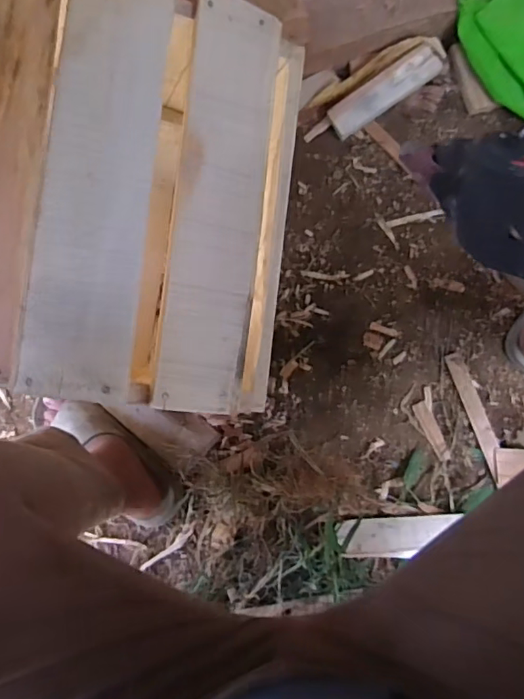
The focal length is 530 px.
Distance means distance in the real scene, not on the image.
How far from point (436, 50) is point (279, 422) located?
661 mm

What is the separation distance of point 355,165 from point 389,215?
0.354 ft

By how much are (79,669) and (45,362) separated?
242mm

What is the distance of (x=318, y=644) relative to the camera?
0.46m

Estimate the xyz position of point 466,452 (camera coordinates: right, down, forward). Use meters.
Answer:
(0.319, 0.161, 0.822)

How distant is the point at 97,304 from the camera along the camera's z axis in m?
0.44

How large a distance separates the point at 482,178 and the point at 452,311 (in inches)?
21.29

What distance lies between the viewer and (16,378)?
0.41 metres

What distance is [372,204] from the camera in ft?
2.94

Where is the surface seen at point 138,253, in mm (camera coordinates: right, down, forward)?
(-108, -84, 457)

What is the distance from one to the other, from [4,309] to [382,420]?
1.988 feet

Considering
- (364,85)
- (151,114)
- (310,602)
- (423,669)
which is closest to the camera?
(423,669)

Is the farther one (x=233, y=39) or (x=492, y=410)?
(x=492, y=410)

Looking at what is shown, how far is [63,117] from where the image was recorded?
0.44 metres

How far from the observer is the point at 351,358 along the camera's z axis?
857 millimetres

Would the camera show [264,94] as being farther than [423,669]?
Yes

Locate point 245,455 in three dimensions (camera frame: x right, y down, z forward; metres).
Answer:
(-0.026, 0.165, 0.817)

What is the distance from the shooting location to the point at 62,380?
425mm

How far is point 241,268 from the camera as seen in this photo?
19.23 inches

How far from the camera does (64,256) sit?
427 mm

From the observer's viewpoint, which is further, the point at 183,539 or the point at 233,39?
the point at 183,539

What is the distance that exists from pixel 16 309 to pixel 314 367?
53.4 centimetres

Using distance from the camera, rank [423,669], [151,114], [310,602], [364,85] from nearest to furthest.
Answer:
1. [423,669]
2. [151,114]
3. [310,602]
4. [364,85]
